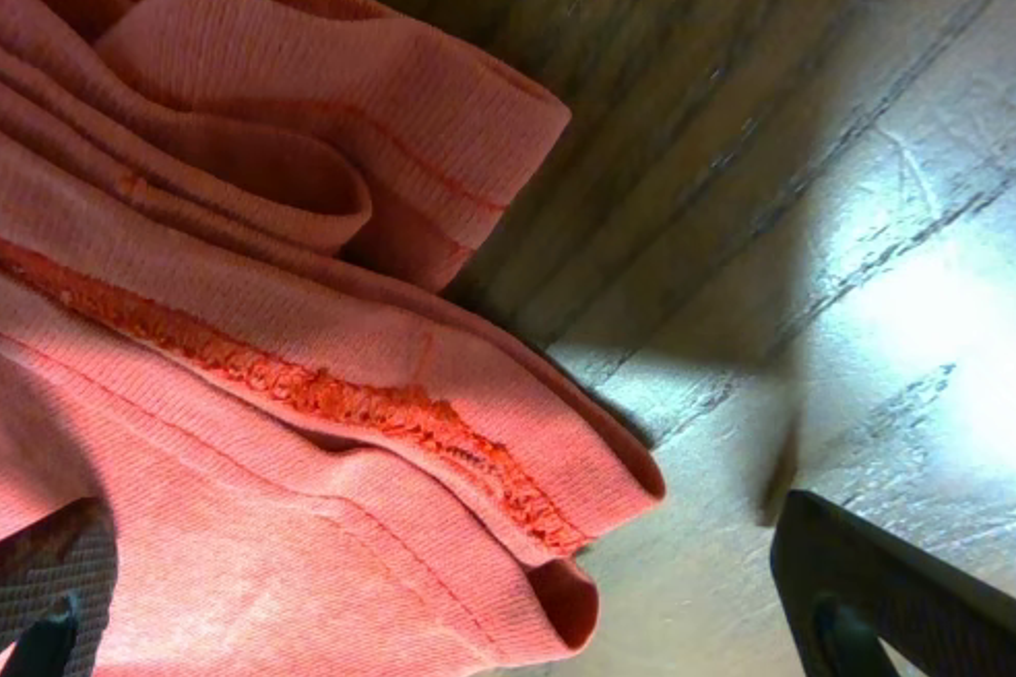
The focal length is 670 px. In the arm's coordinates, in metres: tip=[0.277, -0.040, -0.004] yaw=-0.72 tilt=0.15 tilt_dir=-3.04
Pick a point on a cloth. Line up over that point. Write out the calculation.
Cloth: pixel (157, 166)
Going straight down, the gripper lands at: (438, 542)
Offset right in the picture ≈ -0.022 m
Offset up in the picture ≈ 0.059 m
Picture right, in the arm's axes = (cos(yaw), sin(yaw)) = (cos(-0.72), sin(-0.72)) = (0.752, -0.659)
Picture up, in the arm's axes = (-sin(yaw), cos(yaw)) = (0.659, 0.752)
Move = offset right * picture right + offset up * picture up = -0.022 * (0.752, -0.659) + 0.059 * (0.659, 0.752) = (0.022, 0.059) m
Goal = tip + move = (0.277, -0.040) + (0.022, 0.059) = (0.299, 0.019) m
Length of the move = sqrt(0.022^2 + 0.059^2) = 0.063 m
Already lined up (within 0.02 m)? 0.063 >= 0.02, so no
